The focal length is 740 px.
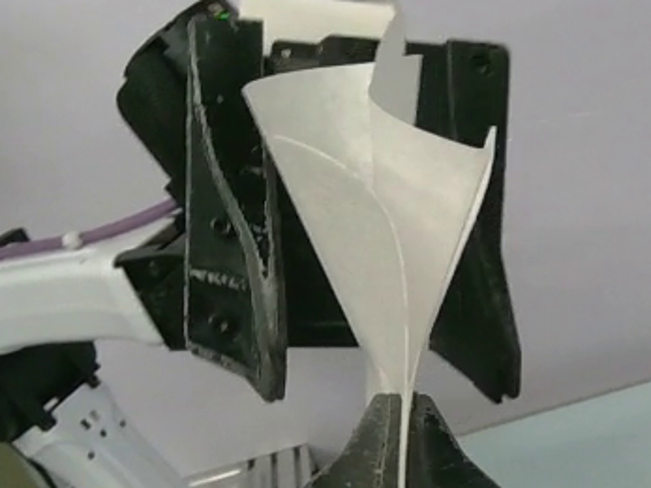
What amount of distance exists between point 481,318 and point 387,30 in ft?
0.36

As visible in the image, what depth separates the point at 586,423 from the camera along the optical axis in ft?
2.68

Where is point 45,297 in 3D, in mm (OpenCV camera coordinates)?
(-158, 32, 437)

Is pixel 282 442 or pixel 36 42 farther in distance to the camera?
pixel 282 442

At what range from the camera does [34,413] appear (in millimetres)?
515

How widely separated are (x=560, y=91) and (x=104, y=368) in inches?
22.94

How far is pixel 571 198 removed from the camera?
2.605ft

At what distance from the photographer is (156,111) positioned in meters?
0.32

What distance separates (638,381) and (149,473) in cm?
64.7

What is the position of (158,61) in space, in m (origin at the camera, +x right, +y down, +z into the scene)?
(-0.065, -0.071, 0.308)

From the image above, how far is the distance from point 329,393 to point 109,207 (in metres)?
0.33

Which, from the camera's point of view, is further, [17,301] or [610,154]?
[610,154]

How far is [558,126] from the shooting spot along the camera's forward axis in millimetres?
758

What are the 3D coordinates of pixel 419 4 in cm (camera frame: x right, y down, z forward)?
(8.8, -22.0, 69.9)

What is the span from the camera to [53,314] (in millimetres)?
441

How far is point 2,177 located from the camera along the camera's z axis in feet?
2.43

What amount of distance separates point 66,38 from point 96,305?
362 millimetres

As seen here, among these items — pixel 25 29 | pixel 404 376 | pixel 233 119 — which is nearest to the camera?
pixel 404 376

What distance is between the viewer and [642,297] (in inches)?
33.74

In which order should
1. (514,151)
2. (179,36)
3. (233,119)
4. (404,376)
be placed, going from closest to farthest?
(404,376) → (233,119) → (179,36) → (514,151)

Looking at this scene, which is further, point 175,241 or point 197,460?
point 197,460

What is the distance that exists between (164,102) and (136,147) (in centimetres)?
43.8

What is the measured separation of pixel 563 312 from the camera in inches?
33.70
